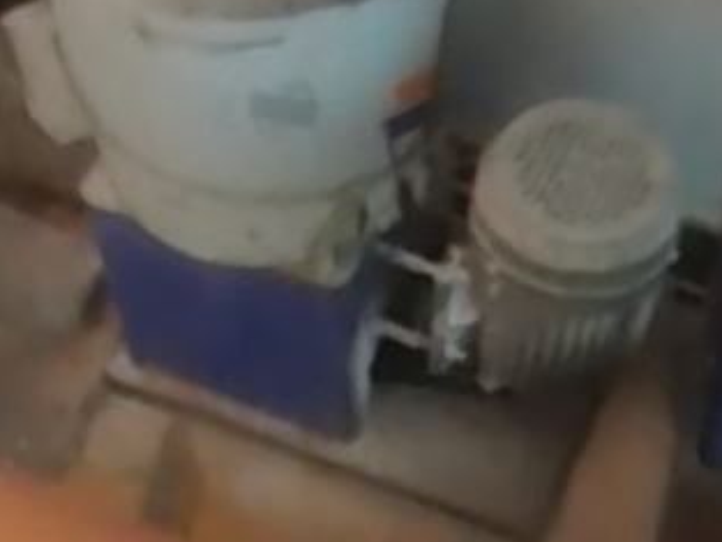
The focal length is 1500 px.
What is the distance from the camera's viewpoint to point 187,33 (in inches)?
40.81

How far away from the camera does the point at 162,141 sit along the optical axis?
1.197 meters

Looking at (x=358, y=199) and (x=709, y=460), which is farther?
(x=358, y=199)

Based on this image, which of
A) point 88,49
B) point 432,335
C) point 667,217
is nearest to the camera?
point 88,49

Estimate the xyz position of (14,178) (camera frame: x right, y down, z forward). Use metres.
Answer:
(-0.405, -0.108, 1.760)

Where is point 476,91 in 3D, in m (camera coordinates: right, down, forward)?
(0.108, -0.168, 1.394)

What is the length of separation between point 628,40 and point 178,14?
0.511m

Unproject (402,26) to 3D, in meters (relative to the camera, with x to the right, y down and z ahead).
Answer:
(0.030, -0.175, 1.070)

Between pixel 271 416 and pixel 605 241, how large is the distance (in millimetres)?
572

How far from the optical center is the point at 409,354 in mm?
1501

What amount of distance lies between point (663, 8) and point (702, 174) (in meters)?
0.194

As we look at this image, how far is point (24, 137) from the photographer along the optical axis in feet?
5.977

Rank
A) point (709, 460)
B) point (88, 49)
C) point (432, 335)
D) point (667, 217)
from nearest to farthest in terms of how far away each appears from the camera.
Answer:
point (709, 460), point (88, 49), point (667, 217), point (432, 335)

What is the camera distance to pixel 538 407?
5.112ft

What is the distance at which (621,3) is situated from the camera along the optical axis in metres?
1.332

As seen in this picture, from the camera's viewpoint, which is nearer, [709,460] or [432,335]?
[709,460]

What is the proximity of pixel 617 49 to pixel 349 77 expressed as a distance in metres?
0.377

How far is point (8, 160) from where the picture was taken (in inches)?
73.42

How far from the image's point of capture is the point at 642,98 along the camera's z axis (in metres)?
1.416

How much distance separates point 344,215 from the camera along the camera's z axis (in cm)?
125.9

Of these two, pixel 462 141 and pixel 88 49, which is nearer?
pixel 88 49

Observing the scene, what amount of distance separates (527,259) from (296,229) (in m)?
0.196

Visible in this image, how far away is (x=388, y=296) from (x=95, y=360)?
1.538 feet
